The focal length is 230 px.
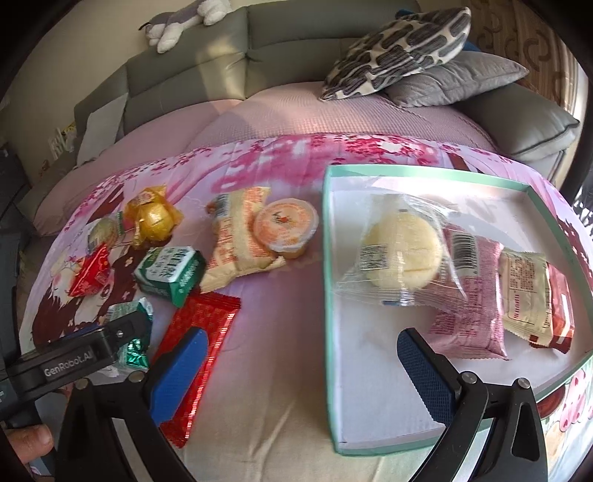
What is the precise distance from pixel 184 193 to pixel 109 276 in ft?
0.493

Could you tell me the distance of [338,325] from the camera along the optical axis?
14.5cm

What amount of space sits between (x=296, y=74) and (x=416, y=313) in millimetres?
910

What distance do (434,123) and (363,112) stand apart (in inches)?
5.75

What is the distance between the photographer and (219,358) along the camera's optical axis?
5.62 inches

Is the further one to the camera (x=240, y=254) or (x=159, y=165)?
(x=159, y=165)

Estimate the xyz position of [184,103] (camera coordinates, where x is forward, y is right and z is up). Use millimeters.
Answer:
(722, -507, 690)

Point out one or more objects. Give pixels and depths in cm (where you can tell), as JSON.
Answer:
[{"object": "shallow rectangular tray", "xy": [330, 297], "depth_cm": 12.9}, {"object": "clear-wrapped round cake", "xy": [402, 256]}]

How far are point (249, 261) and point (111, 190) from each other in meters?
0.422

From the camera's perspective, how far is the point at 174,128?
1.850 feet

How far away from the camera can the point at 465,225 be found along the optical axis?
0.593 feet

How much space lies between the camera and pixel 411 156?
0.847ft

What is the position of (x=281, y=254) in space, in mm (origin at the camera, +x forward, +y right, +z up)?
(163, -13, 5)

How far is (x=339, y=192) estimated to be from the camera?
0.732 ft

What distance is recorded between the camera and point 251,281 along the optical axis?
0.178 metres

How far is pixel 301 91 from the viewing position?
1.591ft

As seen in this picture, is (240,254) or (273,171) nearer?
(240,254)

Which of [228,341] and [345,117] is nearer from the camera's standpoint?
[228,341]
